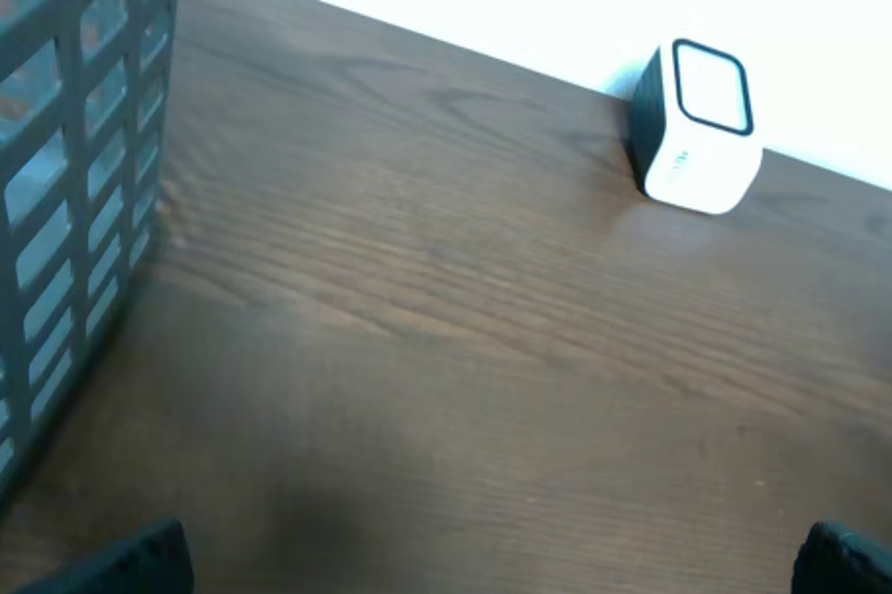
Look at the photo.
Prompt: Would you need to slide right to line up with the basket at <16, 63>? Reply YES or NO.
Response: NO

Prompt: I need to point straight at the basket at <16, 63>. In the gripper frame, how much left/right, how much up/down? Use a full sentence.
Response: The alignment correction needed for the basket at <16, 63> in the gripper's frame is 8.9 cm to the left and 6.5 cm up.

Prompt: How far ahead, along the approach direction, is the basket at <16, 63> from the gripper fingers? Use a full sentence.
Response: Depth-wise, along the approach, the basket at <16, 63> lies in front of the fingers by 6.0 cm.

